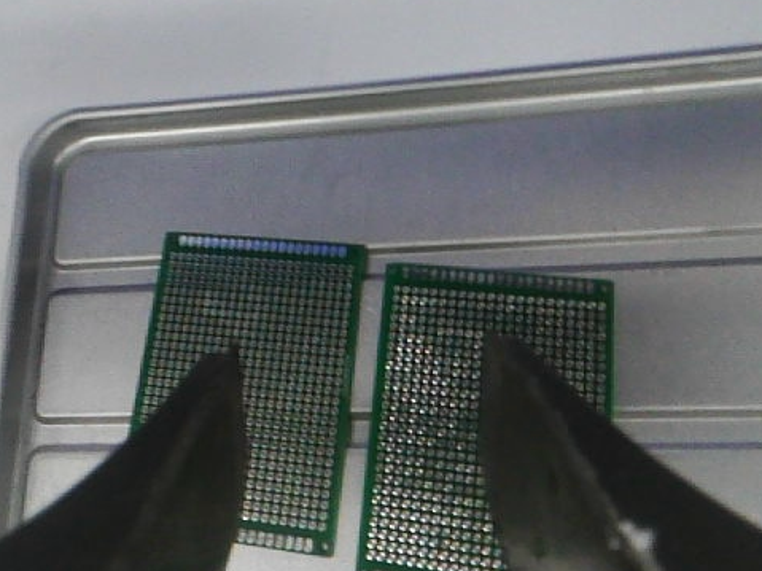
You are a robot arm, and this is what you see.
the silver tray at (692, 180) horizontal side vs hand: Right.
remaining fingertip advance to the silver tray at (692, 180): 10 centimeters.
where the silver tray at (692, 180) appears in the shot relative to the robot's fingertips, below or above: Above.
